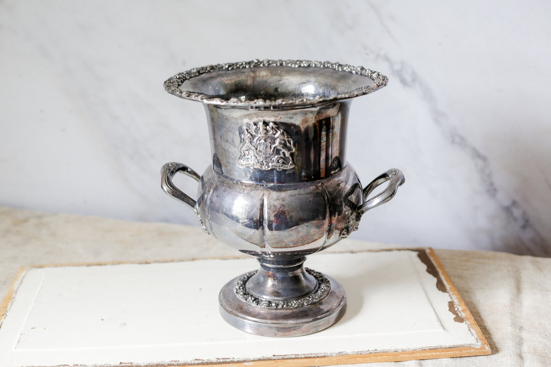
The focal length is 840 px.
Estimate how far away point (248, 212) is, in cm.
79.8
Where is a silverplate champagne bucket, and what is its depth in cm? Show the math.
Pixel: (278, 183)
Edges: (272, 60), (287, 335)
Apparent size = sqrt((287 - 272)^2 + (335 - 60)^2) = 275 px
Physical size: about 26.8 cm
Depth = focal length * physical size / apparent size = 840 * 26.8 / 275 = 81.9 cm
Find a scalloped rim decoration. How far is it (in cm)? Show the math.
Pixel: (267, 102)
Edges: (164, 86), (387, 79)
Apparent size = sqrt((387 - 164)^2 + (86 - 79)^2) = 223 px
Physical size: about 21.2 cm
Depth = focal length * physical size / apparent size = 840 * 21.2 / 223 = 79.9 cm
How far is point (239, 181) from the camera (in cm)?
80.6
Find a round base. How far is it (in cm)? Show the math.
Pixel: (282, 315)
Edges: (220, 314), (344, 313)
Apparent size = sqrt((344 - 220)^2 + (314 - 313)^2) = 124 px
Physical size: about 12.6 cm
Depth = focal length * physical size / apparent size = 840 * 12.6 / 124 = 85.4 cm
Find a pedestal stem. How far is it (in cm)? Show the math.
Pixel: (281, 279)
Edges: (247, 281), (315, 279)
Apparent size = sqrt((315 - 247)^2 + (281 - 279)^2) = 68 px
Physical size: about 7.2 cm
Depth = focal length * physical size / apparent size = 840 * 7.2 / 68 = 88.9 cm
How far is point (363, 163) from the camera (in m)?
1.105
